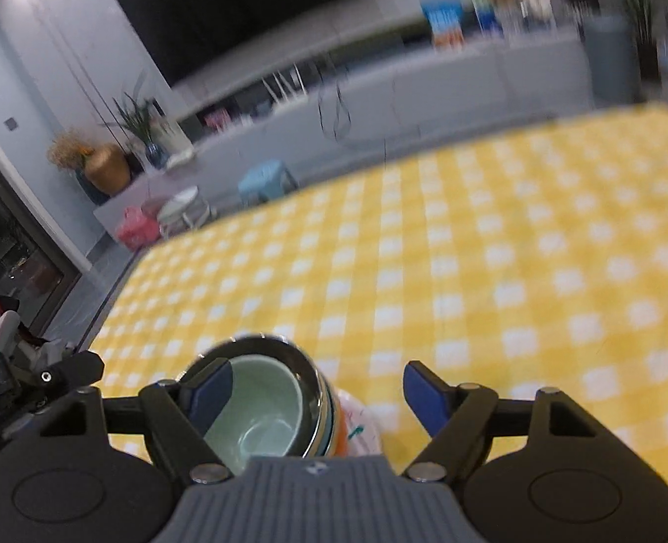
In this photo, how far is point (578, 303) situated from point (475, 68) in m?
1.42

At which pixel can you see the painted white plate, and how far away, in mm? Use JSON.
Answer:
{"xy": [358, 424], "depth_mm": 274}

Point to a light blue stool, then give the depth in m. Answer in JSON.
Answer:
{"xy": [265, 178], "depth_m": 1.472}

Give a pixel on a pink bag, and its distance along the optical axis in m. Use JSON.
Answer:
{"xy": [137, 232], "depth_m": 1.881}

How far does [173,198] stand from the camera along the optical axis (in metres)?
1.65

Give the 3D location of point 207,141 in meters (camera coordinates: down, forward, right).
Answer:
(-0.714, 1.853, -0.681)

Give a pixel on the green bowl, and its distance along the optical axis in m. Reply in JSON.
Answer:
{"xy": [259, 410], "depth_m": 0.233}

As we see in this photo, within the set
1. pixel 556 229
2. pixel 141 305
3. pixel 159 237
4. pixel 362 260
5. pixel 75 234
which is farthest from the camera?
pixel 75 234

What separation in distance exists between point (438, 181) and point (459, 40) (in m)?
1.36

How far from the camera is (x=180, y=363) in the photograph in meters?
0.44

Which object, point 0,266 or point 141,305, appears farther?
point 0,266

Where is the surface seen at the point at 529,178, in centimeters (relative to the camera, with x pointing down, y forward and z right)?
(-12.1, 42.5, 25.5)

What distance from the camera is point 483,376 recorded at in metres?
0.28

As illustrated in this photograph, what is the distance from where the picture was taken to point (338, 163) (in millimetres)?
1621

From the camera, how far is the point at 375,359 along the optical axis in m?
0.34

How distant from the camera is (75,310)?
6.060ft

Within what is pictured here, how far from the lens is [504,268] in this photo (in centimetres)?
34.7

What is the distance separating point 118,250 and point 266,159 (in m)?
1.23

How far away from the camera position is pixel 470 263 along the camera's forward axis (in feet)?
1.21

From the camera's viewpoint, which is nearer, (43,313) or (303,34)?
(303,34)

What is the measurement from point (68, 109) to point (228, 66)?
1.24m
